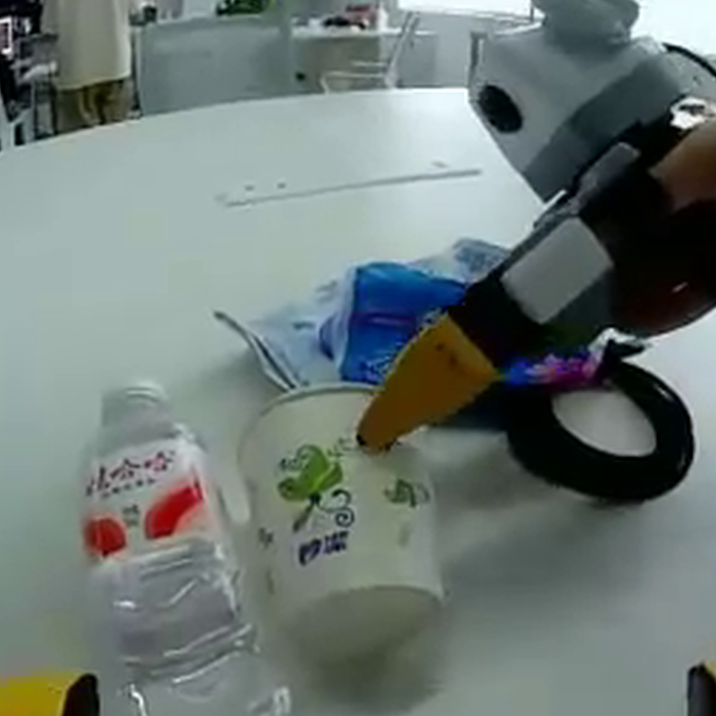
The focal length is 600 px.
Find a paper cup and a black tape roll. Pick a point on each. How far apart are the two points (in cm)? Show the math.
Paper cup: pixel (346, 517), depth ≈ 18.2 cm
Black tape roll: pixel (549, 449), depth ≈ 27.7 cm
Offset in the image plane ≈ 8.9 cm
Depth offset = 27.7 - 18.2 = 9.5 cm
Distance = sqrt(offset in the image plane^2 + depth offset^2) = sqrt(8.9^2 + 9.5^2) = 13.0 cm
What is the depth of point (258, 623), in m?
0.21
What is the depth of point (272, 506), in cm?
19.4
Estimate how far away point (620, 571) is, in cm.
23.3
